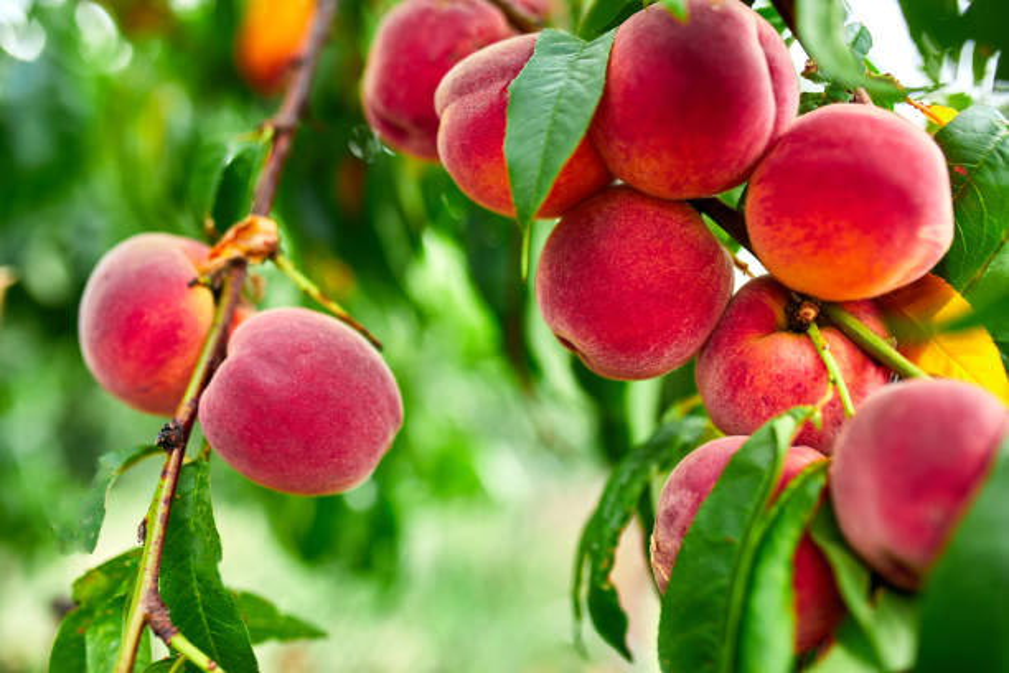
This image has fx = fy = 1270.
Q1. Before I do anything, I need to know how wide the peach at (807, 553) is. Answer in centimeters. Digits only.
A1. 6.5

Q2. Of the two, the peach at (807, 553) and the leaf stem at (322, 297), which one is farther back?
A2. leaf stem

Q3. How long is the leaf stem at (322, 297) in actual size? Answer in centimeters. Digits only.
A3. 5.4

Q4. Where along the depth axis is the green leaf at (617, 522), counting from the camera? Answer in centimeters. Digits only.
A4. 48.8

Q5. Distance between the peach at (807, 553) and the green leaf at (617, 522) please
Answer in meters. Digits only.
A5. 0.146

